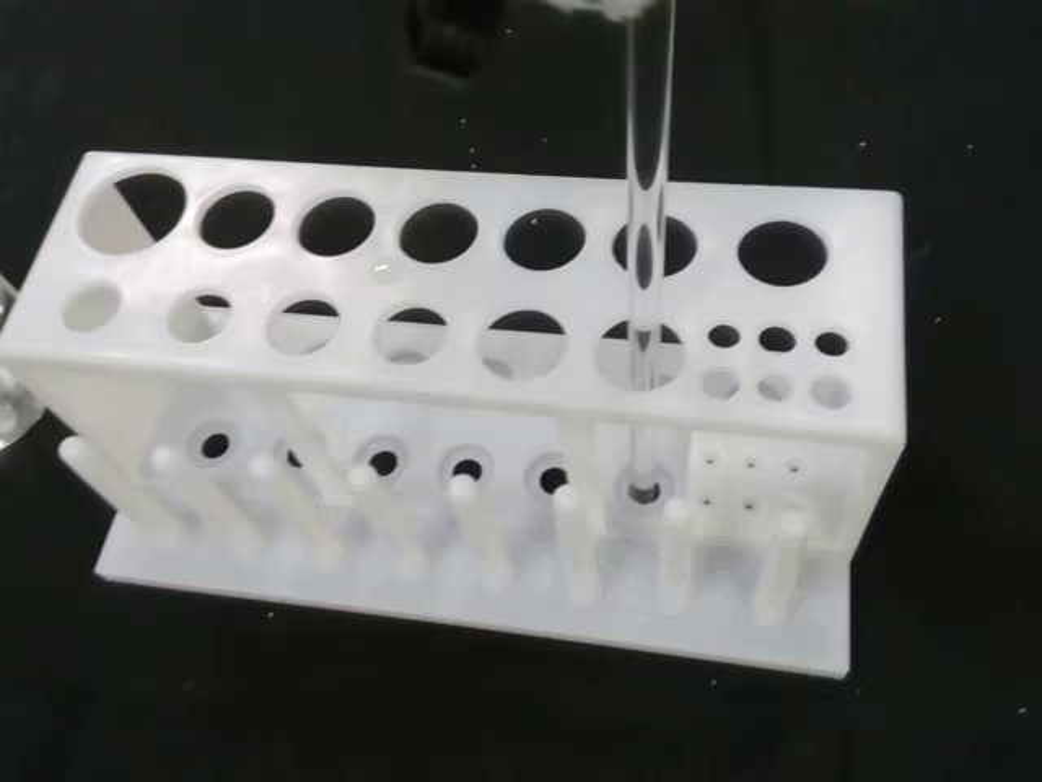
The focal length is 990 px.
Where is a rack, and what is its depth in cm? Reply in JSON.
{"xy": [489, 290], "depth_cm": 25.1}
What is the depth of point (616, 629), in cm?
29.0
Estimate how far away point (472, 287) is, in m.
0.25
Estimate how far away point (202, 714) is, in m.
0.29
